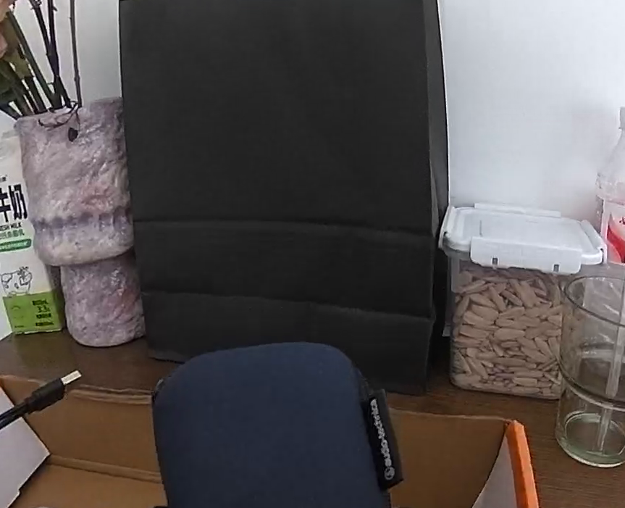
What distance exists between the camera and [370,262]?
1.267 feet

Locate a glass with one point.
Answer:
[616, 367]

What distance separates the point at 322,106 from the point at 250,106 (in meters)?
0.06

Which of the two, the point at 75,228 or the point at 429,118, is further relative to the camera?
the point at 75,228

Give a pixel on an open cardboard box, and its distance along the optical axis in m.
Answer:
[522, 483], 0.202 m

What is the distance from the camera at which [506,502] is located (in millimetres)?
214

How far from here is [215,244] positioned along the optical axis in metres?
0.43

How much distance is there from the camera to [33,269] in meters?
0.53

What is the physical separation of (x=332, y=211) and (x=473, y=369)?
0.517 feet

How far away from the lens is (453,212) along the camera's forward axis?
0.43m

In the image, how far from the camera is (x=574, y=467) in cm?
30.5

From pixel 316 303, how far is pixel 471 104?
21.6 cm

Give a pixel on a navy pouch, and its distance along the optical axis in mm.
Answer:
(276, 461), 120 mm

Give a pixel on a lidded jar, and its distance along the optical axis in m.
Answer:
(508, 317), 0.368 m

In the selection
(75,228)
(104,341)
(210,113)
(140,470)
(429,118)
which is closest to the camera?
(140,470)

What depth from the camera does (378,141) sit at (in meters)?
0.36

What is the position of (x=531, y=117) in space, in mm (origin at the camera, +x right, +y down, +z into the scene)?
(183, -125, 423)

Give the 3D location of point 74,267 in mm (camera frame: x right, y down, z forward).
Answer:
(-227, 5, 487)

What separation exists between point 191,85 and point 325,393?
32.9 cm

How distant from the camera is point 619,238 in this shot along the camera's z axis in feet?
1.22

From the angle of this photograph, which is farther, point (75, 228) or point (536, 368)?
point (75, 228)
